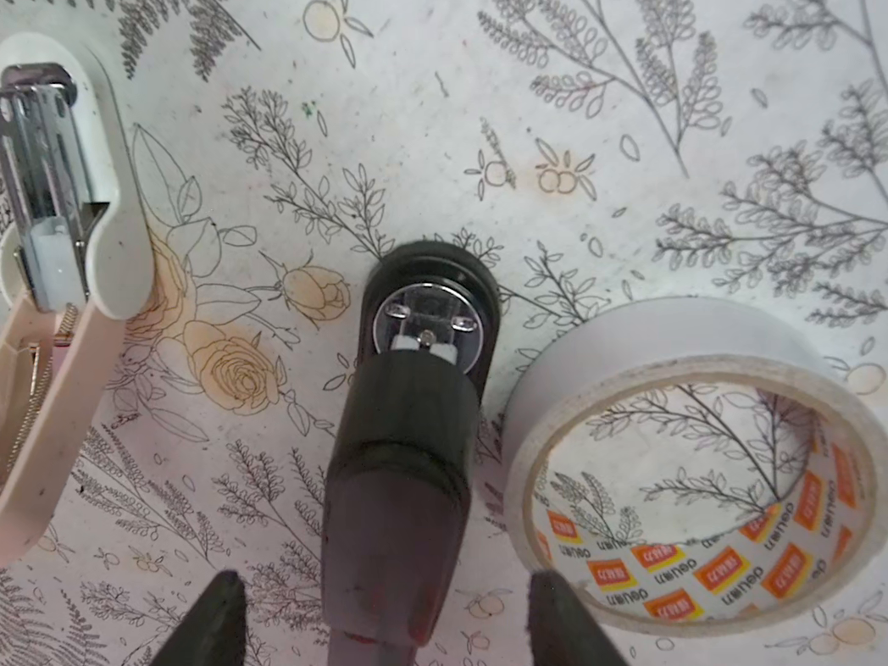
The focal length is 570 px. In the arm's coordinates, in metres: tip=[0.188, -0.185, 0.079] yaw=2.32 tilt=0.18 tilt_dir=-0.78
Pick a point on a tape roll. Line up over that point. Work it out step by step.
Tape roll: pixel (706, 474)
Where the gripper would land: (400, 534)
Error right in the image ≈ 0.081 m
Error up in the image ≈ -0.036 m (measured in the arm's xy plane; from this camera angle, the point appears above the landing spot)
Image right, in the arm's axes = (cos(yaw), sin(yaw)) = (cos(2.32), sin(2.32)) = (-0.681, 0.732)
Image up, in the arm's axes = (-sin(yaw), cos(yaw)) = (-0.732, -0.681)
Move = error right × image right + error up × image up = 0.081 × (-0.681, 0.732) + (-0.036) × (-0.732, -0.681) = (-0.029, 0.084) m
Target = tip + move = (0.188, -0.185) + (-0.029, 0.084) = (0.159, -0.101) m
Length of the move = √((-0.029)² + 0.084²) = 0.089 m
Lined up to begin with (within 0.02 m)? 0.089 ≥ 0.02, so no
